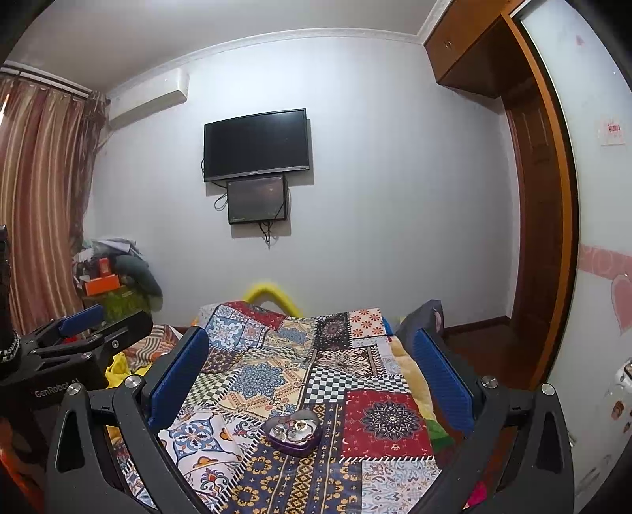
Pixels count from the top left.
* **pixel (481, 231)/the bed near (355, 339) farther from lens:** pixel (481, 231)
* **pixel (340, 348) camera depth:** 81 cm
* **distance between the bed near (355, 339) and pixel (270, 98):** 163 cm
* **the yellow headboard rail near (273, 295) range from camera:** 165 cm
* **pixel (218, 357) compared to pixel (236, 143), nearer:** pixel (218, 357)
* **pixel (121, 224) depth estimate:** 165 cm
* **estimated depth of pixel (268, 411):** 43 cm
